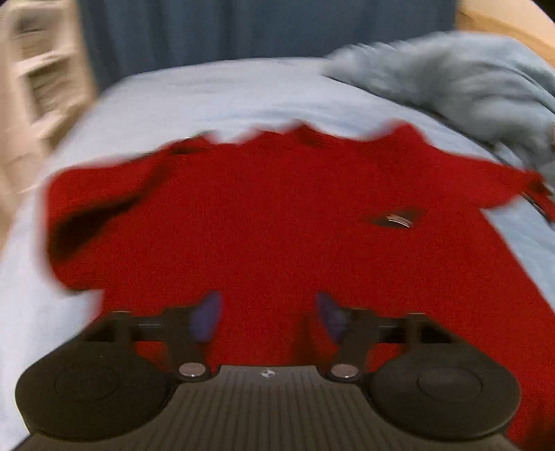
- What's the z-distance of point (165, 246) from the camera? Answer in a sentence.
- Looking through the camera, point (165, 246) is about 23.4 cm away.
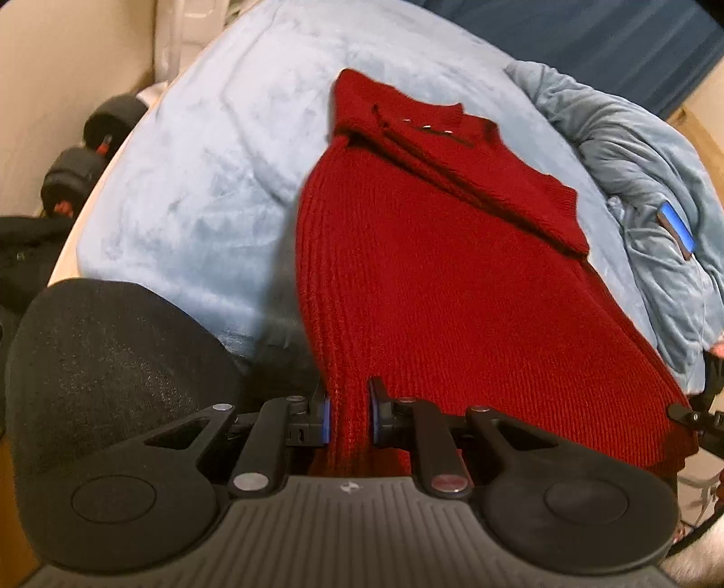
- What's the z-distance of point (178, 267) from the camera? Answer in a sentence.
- Looking through the camera, point (178, 267) is about 24.3 cm away.
